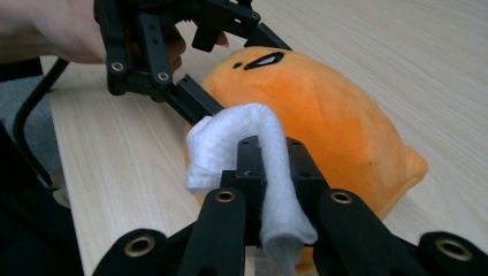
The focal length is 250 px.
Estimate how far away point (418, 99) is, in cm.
25.2
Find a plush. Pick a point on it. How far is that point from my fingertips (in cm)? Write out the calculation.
Where the fingertips would meet: pixel (263, 152), depth ≈ 11.2 cm
Plush: pixel (330, 116), depth ≈ 12.2 cm
Ahead = object depth - fingertip depth = 12.2 - 11.2 = 1.0 cm
Right of the fingertips ≈ 3.4 cm
Down from the fingertips ≈ -1.7 cm
Straight-line distance = √(ahead² + right² + down²) = √(1.0² + 3.4² + (-1.7)²) = 3.9 cm
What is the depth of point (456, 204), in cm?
18.6
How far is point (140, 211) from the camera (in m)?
0.192
